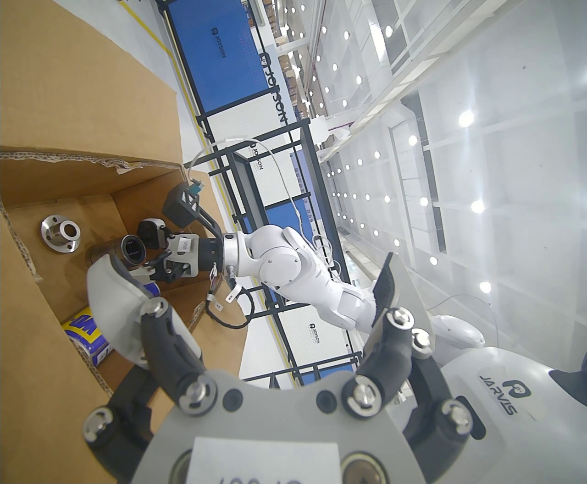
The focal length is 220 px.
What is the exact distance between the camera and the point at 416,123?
4311mm

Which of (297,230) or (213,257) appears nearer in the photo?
(213,257)

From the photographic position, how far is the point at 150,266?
312 mm

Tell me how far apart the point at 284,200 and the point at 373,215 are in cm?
406.4

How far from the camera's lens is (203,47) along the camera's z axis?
2.65 meters

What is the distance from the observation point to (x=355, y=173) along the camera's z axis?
612.6 cm

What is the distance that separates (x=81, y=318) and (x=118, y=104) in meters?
0.26

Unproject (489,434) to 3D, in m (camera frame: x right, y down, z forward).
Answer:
(0.283, 0.256, 0.261)

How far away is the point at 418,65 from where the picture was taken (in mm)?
3423

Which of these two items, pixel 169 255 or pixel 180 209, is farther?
pixel 169 255

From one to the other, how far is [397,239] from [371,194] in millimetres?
1403

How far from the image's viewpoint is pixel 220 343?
339 mm

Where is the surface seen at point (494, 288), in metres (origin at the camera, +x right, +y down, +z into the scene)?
(4.110, 0.819, 3.993)

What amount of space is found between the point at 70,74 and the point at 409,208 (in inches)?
234.64

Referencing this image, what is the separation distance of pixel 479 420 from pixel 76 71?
0.63 metres

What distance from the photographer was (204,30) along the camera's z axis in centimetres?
259.7

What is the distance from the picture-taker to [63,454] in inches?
3.97

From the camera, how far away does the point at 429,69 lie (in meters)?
3.62

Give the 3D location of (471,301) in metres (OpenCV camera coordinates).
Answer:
(4.012, 1.176, 4.427)

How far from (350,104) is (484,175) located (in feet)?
10.88

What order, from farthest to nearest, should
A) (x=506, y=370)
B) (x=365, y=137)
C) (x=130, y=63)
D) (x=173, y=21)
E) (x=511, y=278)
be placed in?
(x=365, y=137) > (x=511, y=278) > (x=173, y=21) > (x=506, y=370) > (x=130, y=63)

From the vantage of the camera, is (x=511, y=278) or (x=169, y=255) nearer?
(x=169, y=255)

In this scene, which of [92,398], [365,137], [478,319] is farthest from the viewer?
[365,137]
